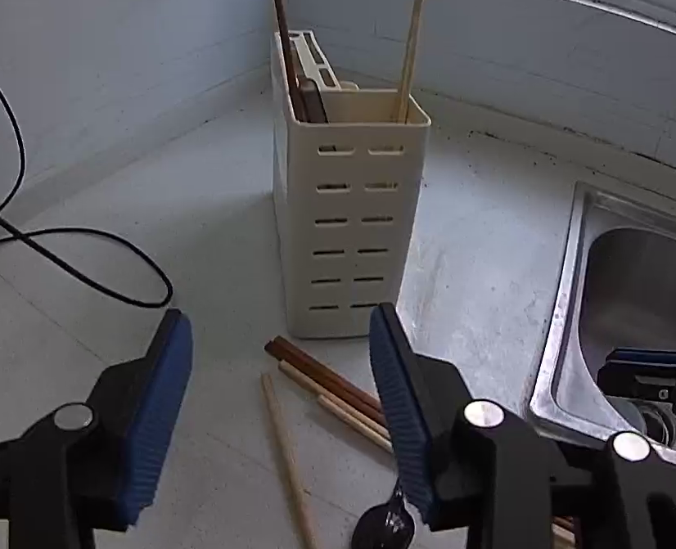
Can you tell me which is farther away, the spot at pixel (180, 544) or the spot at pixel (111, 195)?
The spot at pixel (111, 195).
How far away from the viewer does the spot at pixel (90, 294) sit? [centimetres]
~36.9 cm.
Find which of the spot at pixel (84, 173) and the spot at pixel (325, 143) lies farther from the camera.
The spot at pixel (84, 173).
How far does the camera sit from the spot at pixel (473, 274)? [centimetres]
~43.1 cm.
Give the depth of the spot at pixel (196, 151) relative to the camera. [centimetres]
~55.7 cm.
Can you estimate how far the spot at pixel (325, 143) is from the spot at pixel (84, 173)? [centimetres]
~33.9 cm.
